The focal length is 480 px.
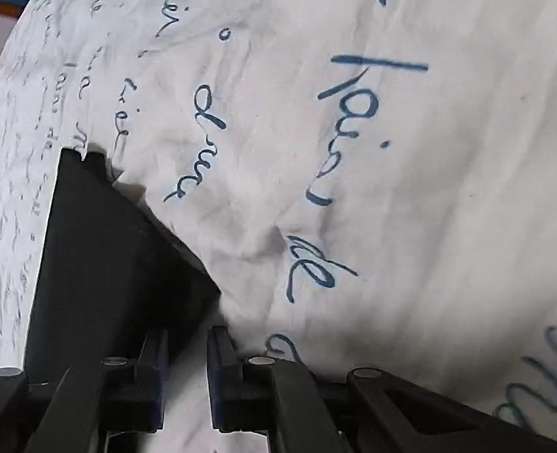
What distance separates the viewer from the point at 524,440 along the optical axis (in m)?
0.07

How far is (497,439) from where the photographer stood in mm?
68

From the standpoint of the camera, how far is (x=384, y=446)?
0.07 metres

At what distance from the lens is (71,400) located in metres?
0.07

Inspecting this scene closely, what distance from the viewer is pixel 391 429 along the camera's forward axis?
0.235 feet
